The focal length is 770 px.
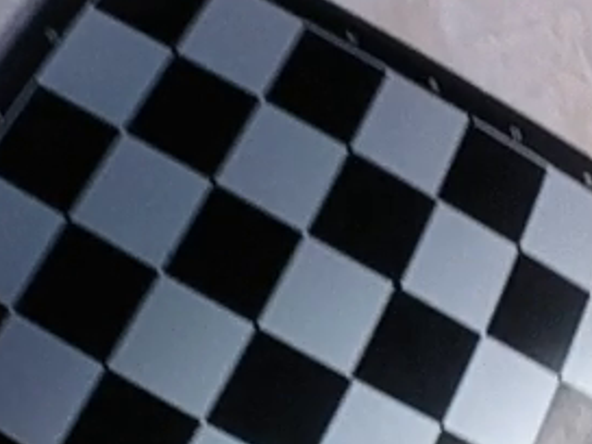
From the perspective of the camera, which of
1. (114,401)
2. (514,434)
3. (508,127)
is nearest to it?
(114,401)

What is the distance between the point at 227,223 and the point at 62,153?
0.054 m

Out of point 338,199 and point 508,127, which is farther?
point 508,127

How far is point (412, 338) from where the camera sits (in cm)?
23.1

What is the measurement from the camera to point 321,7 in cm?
25.2

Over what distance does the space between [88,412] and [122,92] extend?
0.318 ft

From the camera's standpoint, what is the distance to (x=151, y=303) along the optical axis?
0.217 m

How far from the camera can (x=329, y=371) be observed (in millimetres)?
223

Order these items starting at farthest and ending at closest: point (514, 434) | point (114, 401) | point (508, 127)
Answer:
point (508, 127), point (514, 434), point (114, 401)

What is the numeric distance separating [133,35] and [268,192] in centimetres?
6.6

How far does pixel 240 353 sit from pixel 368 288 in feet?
0.143

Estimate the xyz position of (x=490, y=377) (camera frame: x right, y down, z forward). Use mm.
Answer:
(61, 49, 233)

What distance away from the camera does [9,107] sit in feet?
0.727

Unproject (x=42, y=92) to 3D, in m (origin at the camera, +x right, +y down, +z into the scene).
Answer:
(-0.077, -0.040, 0.225)

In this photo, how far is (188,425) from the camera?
21.1 centimetres

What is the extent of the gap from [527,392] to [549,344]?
17 mm

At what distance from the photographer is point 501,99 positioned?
0.259 metres

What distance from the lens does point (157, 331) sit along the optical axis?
8.47 inches

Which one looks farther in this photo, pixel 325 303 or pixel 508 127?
pixel 508 127

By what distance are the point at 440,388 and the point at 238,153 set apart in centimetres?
9.5

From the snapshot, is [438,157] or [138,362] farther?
[438,157]

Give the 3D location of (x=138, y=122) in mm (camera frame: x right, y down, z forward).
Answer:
(-48, -30, 229)

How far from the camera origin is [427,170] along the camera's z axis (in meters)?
0.246
